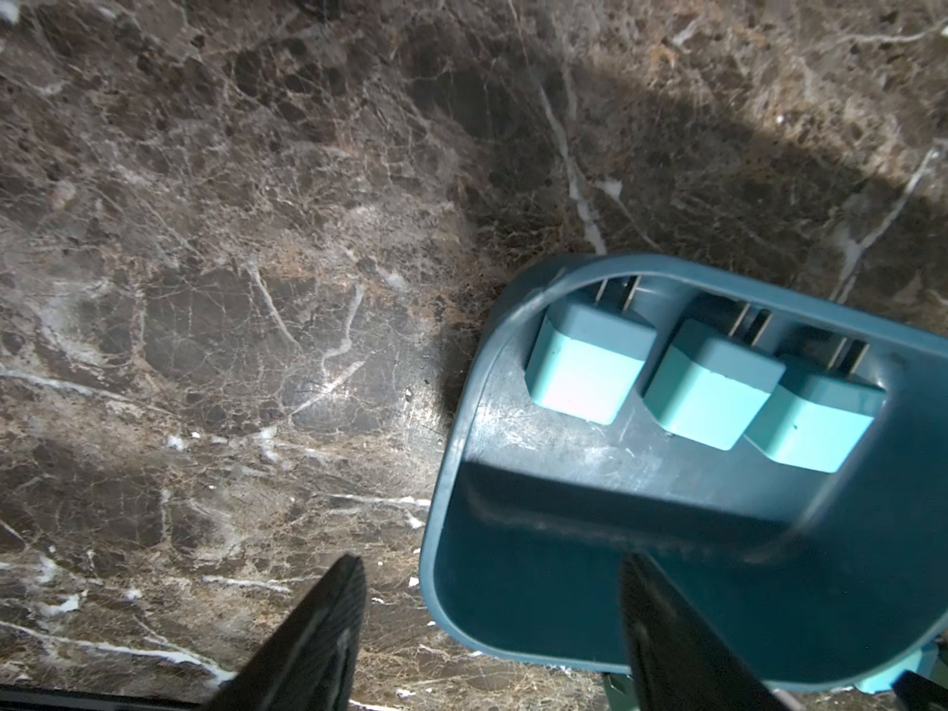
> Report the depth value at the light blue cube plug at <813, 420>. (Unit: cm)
17.3
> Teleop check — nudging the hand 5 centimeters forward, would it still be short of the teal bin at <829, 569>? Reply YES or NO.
YES
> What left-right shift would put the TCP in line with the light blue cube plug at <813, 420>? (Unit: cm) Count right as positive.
+14.1
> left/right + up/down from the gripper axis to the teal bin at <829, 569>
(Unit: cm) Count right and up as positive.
(+18.9, -11.3)
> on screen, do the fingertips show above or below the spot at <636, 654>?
above
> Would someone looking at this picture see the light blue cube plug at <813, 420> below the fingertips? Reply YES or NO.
NO
